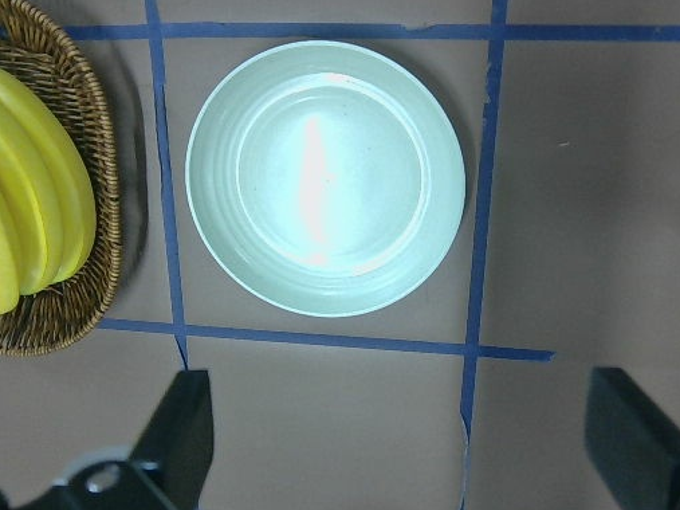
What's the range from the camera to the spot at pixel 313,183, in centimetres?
around 45.3 cm
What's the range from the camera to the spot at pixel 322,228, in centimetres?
around 46.3 cm
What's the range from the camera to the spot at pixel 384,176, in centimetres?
around 44.3 cm
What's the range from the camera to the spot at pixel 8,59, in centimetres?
around 45.9 cm
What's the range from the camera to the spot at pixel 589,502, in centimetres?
around 52.0 cm
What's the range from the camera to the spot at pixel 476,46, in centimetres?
around 41.0 cm
